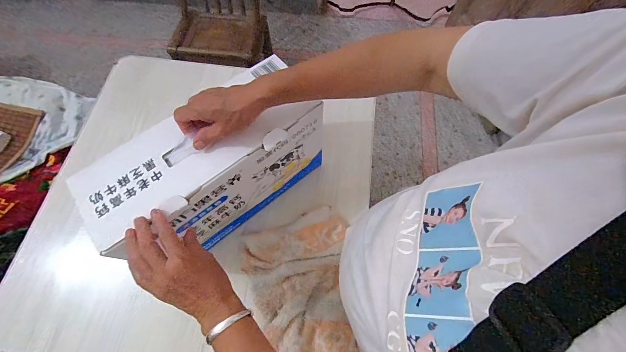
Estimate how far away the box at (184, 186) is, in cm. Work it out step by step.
Endpoints: (67, 184), (322, 154)
True size ≈ 43.8 cm
Apparent size = √((322 − 67)² + (184 − 154)²) = 257 px
Focal length ≈ 270 px
Distance = focal length × true size ÷ apparent size = 270 × 43.8 ÷ 257 = 46.0 cm
